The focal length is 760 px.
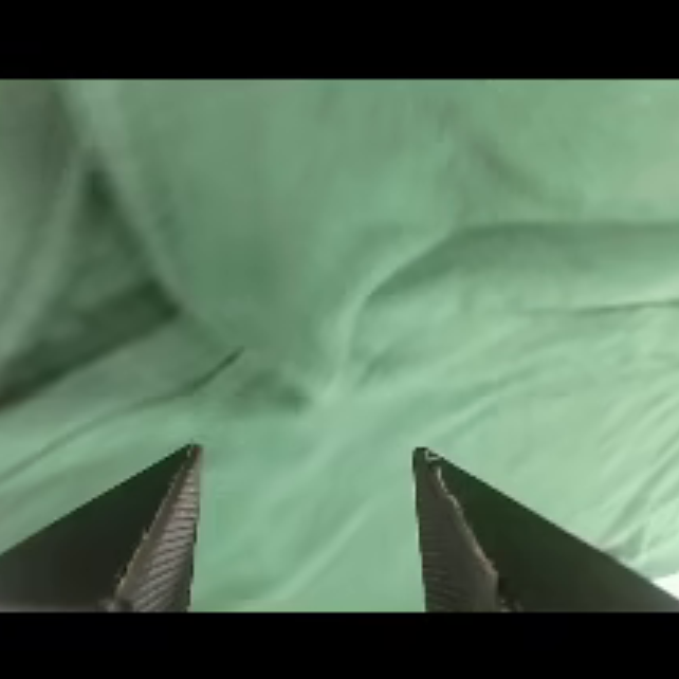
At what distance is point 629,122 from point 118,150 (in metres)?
0.158

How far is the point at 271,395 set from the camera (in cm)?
21.8

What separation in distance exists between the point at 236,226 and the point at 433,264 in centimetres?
6.7

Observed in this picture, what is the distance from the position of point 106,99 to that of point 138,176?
17mm

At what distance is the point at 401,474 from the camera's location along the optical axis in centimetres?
27.1

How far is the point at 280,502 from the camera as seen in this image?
0.802 ft

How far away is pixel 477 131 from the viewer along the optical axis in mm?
205

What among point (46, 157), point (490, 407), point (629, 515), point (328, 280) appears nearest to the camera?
point (46, 157)

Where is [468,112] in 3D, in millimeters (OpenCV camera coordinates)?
(33, -59, 200)

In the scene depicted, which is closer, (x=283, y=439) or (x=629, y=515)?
(x=283, y=439)

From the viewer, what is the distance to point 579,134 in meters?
0.227

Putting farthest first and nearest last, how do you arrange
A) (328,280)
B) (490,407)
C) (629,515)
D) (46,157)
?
(629,515) > (490,407) > (328,280) > (46,157)

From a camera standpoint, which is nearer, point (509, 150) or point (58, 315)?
point (58, 315)

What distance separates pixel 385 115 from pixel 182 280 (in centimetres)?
6.3

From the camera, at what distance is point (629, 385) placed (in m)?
0.325

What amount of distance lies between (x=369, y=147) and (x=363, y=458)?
0.358 feet

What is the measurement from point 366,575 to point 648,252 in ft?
0.525

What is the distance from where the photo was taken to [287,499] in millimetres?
245

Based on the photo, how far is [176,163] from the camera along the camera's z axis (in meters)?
0.165

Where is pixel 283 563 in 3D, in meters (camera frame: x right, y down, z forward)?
(-0.019, 0.078, 0.262)

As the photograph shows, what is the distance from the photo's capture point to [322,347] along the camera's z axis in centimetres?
21.8

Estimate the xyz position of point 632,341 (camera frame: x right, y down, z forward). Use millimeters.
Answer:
(117, 1, 307)

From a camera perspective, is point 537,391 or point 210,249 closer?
point 210,249
